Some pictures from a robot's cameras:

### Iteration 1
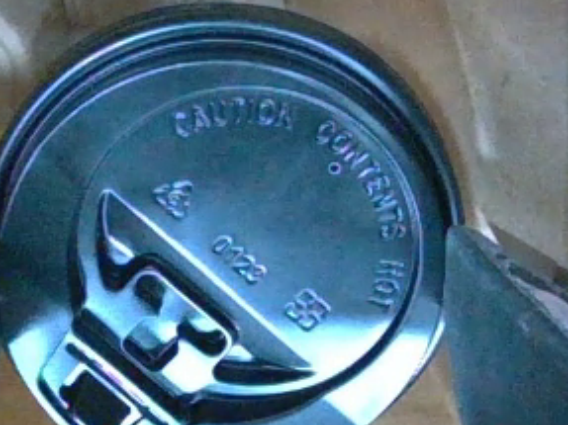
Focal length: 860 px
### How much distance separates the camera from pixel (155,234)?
about 14.3 cm

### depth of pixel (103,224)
about 14.2 cm

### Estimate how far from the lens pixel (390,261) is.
about 14.4 cm

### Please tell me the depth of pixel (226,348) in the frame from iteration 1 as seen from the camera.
about 14.7 cm


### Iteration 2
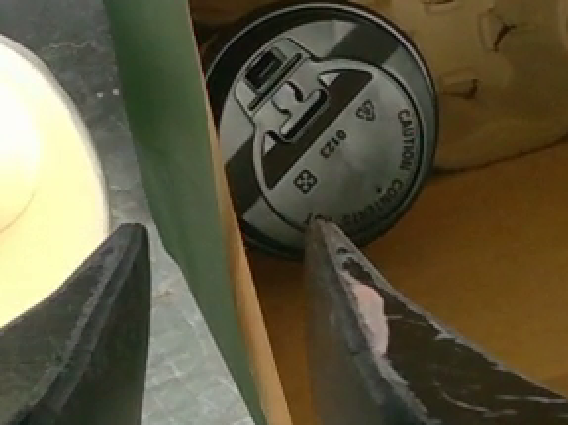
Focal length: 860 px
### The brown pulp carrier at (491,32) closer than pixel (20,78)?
no

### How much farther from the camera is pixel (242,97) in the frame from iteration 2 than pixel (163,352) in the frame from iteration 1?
11.9 cm


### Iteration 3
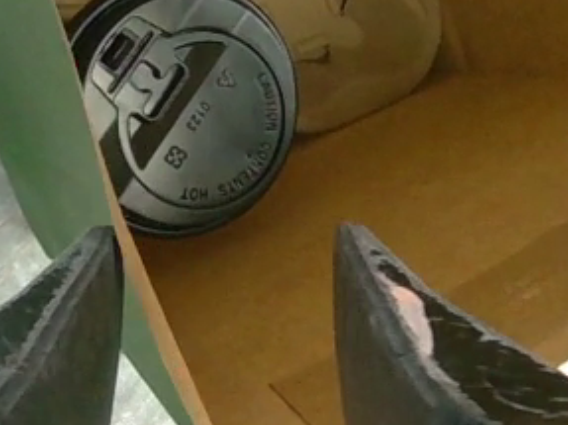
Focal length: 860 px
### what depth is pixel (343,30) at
about 40.1 cm

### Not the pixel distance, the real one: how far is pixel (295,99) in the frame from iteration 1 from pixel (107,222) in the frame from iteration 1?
about 3.7 cm

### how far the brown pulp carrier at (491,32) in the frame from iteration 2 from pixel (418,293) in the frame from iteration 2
about 18.0 cm

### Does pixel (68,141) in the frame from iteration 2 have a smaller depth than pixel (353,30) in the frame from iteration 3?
yes

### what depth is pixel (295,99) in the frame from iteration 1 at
about 13.8 cm

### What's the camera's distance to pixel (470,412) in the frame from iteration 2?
about 7.4 cm

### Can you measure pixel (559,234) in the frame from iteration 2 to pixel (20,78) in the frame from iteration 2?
about 19.4 cm

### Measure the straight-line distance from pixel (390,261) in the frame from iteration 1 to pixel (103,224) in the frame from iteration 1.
about 4.8 cm

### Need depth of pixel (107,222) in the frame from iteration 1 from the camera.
about 14.2 cm

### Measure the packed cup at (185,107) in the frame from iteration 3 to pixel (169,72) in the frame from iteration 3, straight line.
about 1.3 cm

